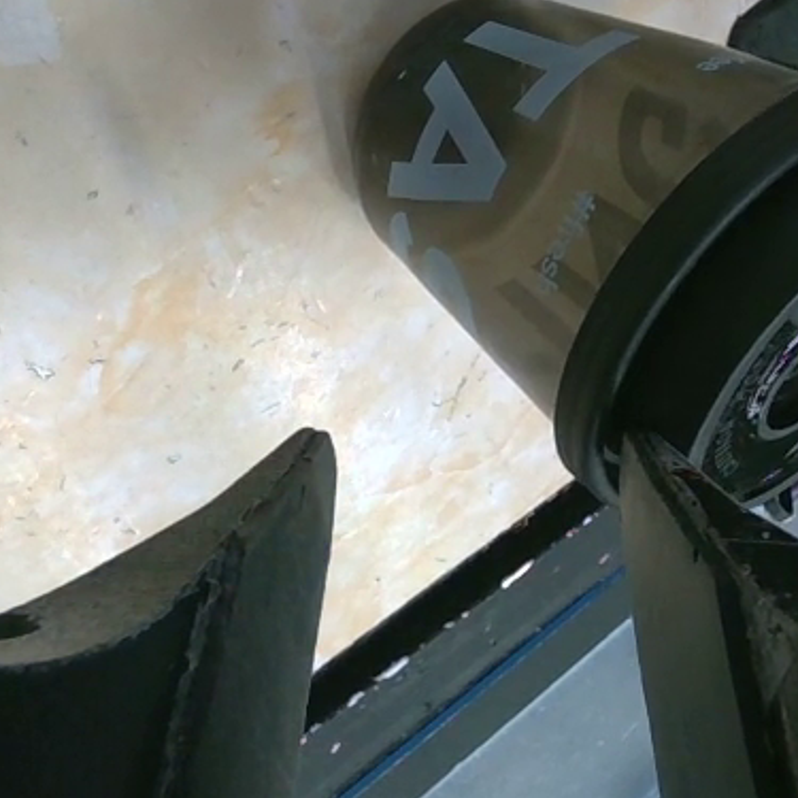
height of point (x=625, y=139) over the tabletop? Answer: 7.5 cm.
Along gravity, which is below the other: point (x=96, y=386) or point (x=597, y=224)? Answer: Point (x=96, y=386).
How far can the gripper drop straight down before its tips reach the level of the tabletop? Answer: 8.5 cm.
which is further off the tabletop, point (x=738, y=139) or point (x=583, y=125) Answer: Point (x=738, y=139).
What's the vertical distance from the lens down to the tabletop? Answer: 16.3 cm.
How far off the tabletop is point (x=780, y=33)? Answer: 5.2 cm.
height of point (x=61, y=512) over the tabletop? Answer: 0.0 cm.
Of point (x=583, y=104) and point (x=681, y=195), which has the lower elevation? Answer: Point (x=583, y=104).
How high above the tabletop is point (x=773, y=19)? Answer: 5.1 cm.
